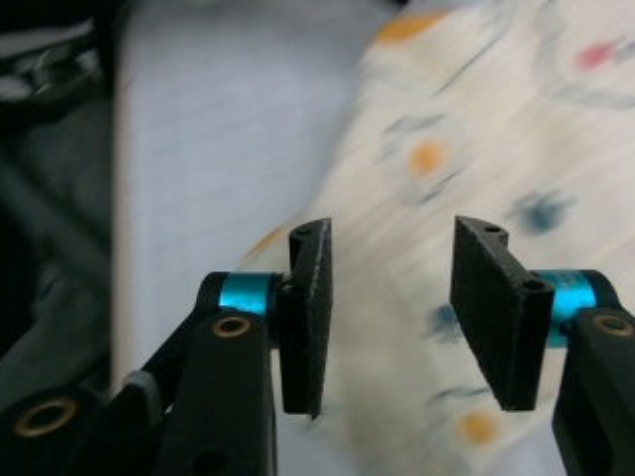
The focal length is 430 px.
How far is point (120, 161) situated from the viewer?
23.2 cm

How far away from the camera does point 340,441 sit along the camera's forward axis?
142 millimetres

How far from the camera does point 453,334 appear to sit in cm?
15.0

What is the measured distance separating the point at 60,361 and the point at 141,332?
0.440ft

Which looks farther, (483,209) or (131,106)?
(131,106)

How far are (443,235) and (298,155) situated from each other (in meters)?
0.080

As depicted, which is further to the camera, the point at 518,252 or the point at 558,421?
the point at 518,252

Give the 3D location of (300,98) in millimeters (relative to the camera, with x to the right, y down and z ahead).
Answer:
(-8, -73, 226)

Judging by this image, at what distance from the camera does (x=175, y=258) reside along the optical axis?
0.631 feet

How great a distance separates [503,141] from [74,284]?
11.31 inches

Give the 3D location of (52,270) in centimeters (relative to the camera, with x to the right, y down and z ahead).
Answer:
(-18.5, 2.3, 31.6)

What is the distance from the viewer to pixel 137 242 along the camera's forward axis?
201 mm

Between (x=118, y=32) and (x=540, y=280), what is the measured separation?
31.5cm

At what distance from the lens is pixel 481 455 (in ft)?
0.428

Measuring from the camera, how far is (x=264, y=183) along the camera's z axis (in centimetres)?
20.3

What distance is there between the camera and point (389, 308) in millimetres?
160

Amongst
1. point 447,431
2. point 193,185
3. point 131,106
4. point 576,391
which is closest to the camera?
point 576,391

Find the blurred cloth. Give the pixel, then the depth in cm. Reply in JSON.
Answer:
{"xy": [546, 129], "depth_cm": 18.4}
